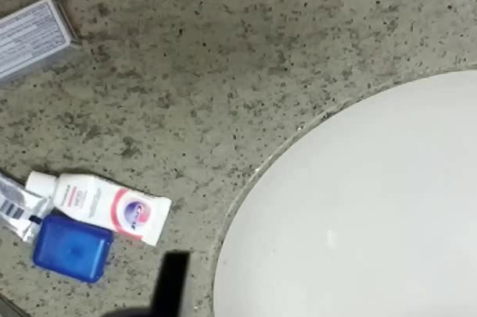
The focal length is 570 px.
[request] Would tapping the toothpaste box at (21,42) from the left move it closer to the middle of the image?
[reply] yes
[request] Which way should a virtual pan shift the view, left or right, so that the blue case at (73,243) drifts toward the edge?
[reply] right
